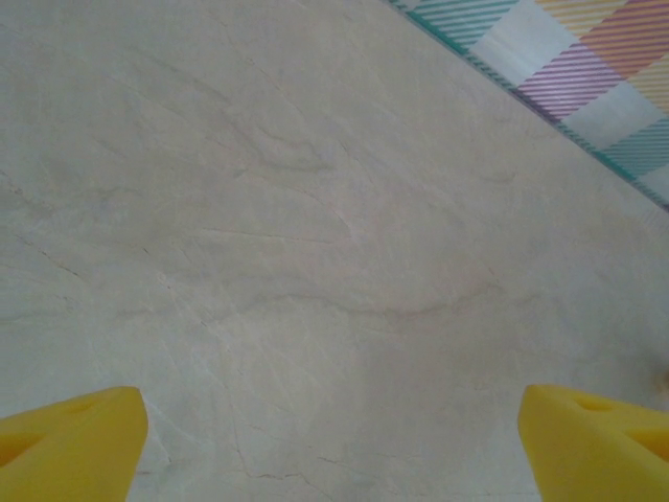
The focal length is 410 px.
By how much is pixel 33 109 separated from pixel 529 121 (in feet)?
1.69

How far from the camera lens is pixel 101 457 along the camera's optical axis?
7.7cm

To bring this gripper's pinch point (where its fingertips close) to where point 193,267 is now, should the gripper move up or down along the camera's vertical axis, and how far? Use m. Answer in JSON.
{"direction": "up", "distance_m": 0.025}

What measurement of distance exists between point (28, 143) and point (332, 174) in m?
0.21

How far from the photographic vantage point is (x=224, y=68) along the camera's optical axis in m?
0.33

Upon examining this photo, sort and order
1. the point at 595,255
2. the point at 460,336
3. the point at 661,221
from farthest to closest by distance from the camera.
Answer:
the point at 661,221 → the point at 595,255 → the point at 460,336

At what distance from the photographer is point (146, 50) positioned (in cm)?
30.1

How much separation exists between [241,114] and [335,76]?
110 millimetres

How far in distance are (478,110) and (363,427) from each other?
0.37 meters

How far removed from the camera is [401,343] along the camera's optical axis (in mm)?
328

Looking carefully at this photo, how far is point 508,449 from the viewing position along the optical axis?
346mm

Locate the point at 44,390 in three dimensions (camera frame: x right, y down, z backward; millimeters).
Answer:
(-151, 73, -215)

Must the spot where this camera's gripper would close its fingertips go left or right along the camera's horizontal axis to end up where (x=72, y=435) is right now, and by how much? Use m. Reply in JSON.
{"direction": "left", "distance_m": 0.044}

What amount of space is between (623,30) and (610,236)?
0.24 metres

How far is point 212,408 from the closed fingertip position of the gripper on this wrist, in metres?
0.18

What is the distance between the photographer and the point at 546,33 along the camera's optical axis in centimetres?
47.6

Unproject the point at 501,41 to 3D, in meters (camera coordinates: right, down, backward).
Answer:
(0.210, -0.257, -0.495)

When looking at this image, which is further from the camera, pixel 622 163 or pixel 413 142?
pixel 622 163

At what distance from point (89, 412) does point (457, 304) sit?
1.094ft

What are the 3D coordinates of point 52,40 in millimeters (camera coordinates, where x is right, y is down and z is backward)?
(-185, -142, -272)

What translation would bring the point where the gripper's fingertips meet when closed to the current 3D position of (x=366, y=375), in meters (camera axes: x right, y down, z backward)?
(0.027, 0.057, -0.212)

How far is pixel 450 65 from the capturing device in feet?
1.55

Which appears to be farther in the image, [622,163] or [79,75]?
[622,163]

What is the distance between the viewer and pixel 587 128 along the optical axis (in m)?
0.57

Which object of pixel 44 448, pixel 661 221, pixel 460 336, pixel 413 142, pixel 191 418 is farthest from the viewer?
pixel 661 221

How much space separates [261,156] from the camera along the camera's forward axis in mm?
320

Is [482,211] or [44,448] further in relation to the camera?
[482,211]
